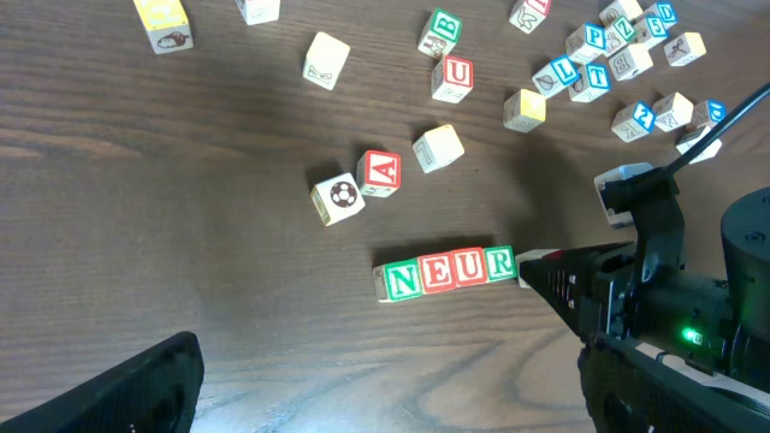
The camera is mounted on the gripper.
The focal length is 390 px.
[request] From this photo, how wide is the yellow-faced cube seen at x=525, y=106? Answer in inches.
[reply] 1.6
